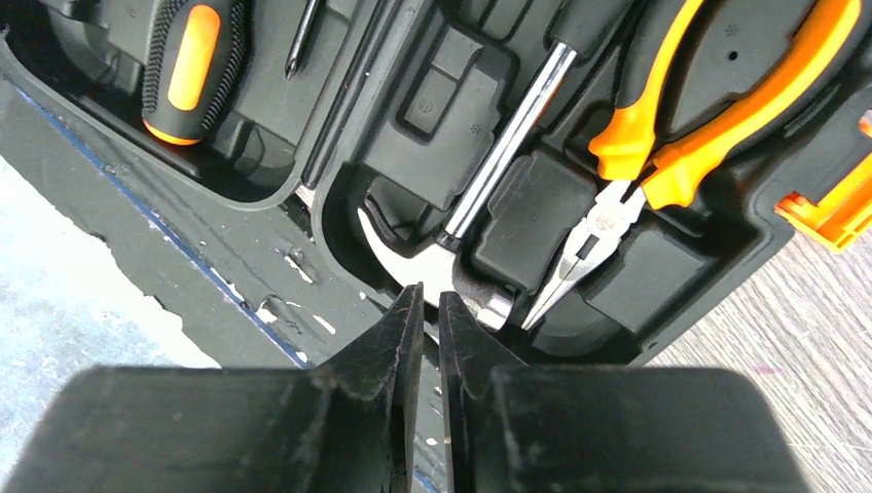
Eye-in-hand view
(1) Sweeping your gaze from the left side of the picture, which of the pliers at column 680, row 164 or the hammer at column 428, row 264 would you notice earlier?
Options: the hammer | the pliers
Solution: the hammer
(2) Measuring how far the pliers at column 680, row 164 is from the hammer at column 428, row 264, with the tape's end hooked on the hammer at column 428, row 264, which way does the tape run across the photo: right or left?
Options: left | right
Solution: right
